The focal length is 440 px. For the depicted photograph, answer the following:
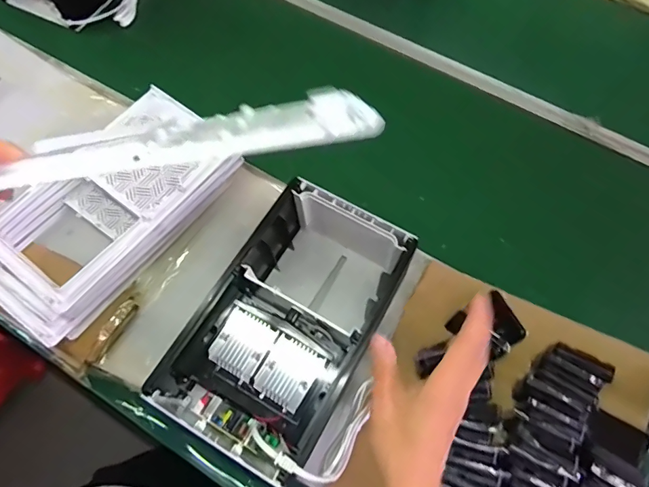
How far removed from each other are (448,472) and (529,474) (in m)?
0.103

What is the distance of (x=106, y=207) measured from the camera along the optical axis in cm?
76.9

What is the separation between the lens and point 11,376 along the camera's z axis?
1.415m

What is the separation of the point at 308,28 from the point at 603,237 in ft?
2.741

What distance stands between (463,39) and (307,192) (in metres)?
0.712

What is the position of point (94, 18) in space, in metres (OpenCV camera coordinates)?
(-0.529, -0.523, 1.034)

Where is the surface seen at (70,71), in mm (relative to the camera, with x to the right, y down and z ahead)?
(-548, -377, 985)

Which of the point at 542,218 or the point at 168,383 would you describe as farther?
the point at 542,218

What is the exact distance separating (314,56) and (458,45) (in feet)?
1.219

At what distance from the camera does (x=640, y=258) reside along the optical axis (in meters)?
0.781

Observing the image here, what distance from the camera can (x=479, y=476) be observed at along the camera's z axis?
57.2 centimetres

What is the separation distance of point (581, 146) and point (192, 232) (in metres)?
0.816

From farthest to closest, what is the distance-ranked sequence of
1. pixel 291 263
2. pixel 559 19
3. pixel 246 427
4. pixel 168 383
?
pixel 559 19, pixel 291 263, pixel 168 383, pixel 246 427

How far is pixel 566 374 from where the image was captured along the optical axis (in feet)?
1.937

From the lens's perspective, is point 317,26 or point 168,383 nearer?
point 168,383

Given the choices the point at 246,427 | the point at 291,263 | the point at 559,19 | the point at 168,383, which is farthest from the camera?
the point at 559,19

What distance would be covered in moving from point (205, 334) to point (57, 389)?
3.595ft

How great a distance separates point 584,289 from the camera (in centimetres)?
82.8

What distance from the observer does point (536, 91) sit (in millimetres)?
974

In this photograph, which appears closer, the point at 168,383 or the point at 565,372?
the point at 565,372

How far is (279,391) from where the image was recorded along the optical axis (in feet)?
1.908

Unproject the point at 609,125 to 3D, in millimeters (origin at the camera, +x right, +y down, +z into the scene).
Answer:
(607, -252, 871)

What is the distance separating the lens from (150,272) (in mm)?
759
